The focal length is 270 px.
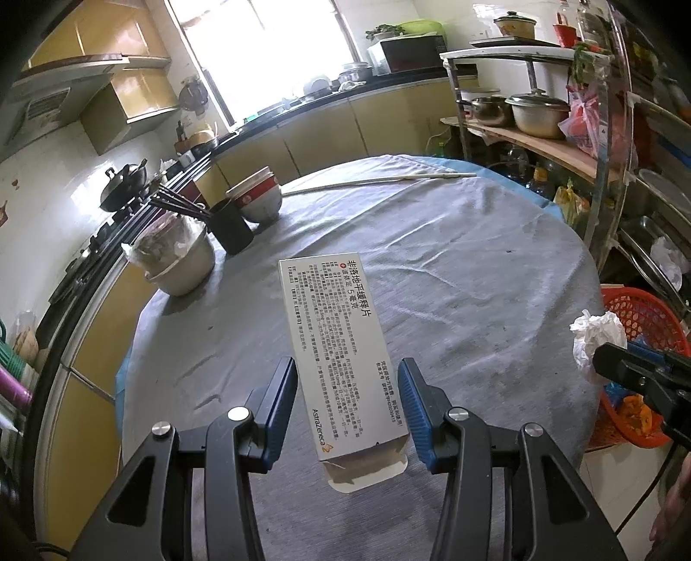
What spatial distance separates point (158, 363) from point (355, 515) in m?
0.40

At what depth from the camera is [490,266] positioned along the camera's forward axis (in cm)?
28.8

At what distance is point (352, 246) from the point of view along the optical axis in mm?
402

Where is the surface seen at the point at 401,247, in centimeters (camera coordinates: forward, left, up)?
(36.3, -7.9, 6.9)

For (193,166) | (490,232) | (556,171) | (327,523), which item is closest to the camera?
(327,523)

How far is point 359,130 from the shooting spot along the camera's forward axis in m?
1.31

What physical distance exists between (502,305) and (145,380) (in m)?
0.55

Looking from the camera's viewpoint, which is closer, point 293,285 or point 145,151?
point 293,285

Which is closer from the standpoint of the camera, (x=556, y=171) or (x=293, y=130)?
(x=556, y=171)

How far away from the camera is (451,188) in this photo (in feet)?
1.41

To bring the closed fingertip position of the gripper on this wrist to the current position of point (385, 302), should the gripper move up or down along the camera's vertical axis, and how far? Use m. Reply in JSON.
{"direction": "up", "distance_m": 0.027}

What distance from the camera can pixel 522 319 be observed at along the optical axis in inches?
8.99

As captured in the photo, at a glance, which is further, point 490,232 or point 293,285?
point 490,232

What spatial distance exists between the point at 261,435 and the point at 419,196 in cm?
46.1

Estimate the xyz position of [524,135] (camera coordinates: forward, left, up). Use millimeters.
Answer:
(571, -562, 503)

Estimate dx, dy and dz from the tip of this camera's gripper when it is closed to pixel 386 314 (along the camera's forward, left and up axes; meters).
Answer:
(0.165, -0.047, 0.014)

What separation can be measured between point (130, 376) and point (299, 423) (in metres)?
0.40

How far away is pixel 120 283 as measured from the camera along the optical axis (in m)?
0.54

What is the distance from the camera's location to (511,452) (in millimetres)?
60

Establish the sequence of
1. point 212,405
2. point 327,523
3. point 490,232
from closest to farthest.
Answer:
1. point 327,523
2. point 212,405
3. point 490,232

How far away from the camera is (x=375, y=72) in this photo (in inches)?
52.15

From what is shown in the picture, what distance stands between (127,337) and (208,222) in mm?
399

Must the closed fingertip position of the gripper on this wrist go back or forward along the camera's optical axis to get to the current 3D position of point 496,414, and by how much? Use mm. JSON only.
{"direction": "forward", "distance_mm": 52}

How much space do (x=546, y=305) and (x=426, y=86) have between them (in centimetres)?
156.5

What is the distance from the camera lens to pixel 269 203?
1.733 feet

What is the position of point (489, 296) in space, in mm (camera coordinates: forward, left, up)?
(262, -159, 0)

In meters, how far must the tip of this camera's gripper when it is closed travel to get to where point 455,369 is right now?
0.14
